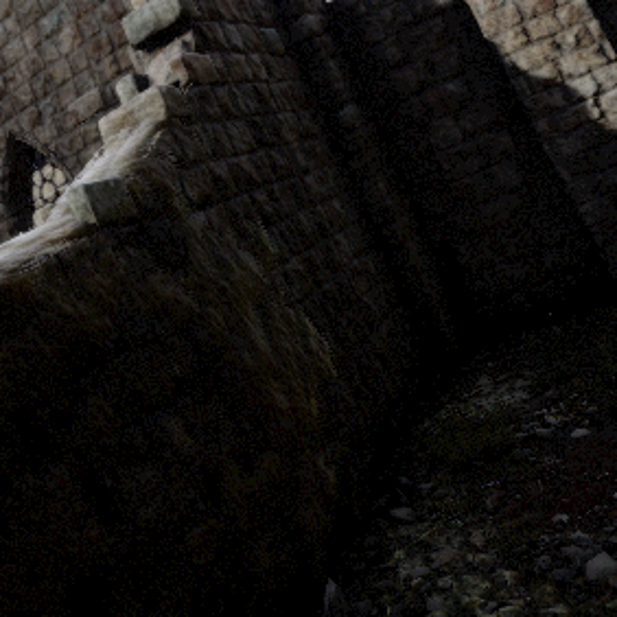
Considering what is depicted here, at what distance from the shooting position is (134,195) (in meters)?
5.55

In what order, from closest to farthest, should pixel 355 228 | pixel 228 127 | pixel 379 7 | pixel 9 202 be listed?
1. pixel 228 127
2. pixel 355 228
3. pixel 379 7
4. pixel 9 202

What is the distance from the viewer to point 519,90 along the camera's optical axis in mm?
10208

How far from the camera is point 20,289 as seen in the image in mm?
4166

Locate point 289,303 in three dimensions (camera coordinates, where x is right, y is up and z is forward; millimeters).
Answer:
(-232, 95, 7324)

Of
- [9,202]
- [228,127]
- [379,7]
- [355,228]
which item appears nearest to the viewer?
[228,127]

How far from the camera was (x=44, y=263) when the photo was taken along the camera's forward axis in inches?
174

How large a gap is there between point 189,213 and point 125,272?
1212mm

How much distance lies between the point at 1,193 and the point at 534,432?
10227 millimetres

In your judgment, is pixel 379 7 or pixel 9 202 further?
pixel 9 202

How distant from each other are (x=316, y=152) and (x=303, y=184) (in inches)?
34.0

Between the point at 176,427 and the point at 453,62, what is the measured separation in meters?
7.73

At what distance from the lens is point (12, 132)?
12.3 meters

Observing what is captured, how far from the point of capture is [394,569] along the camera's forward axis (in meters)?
6.10

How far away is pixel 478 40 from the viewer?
1046cm

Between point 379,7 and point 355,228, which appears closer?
point 355,228

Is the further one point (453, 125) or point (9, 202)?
point (9, 202)

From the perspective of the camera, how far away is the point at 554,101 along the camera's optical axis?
1019 centimetres

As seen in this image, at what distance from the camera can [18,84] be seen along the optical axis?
11.9 m

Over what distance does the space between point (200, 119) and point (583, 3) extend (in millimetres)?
6092

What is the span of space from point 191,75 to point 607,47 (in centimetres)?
613

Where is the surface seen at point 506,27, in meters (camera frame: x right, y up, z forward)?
(2.76, 4.02, 10.01)

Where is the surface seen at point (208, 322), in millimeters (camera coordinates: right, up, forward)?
(-854, -94, 5879)
